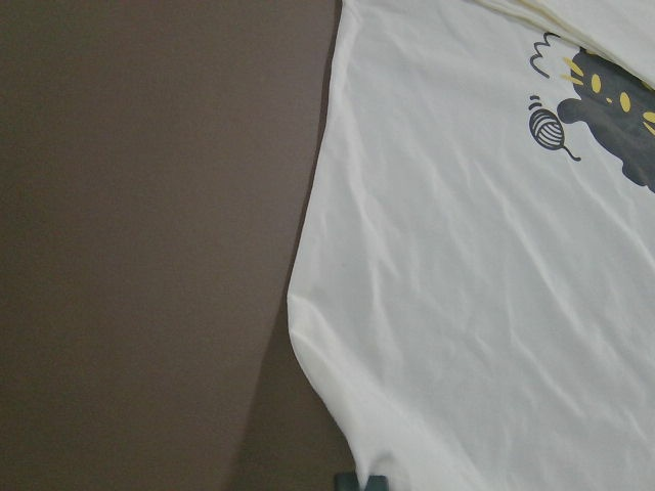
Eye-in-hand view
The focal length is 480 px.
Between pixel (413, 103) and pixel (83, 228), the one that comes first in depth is pixel (83, 228).
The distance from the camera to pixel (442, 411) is 23.4 centimeters.
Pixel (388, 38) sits 30.1 centimeters from the camera.
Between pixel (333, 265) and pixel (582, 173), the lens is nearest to pixel (333, 265).
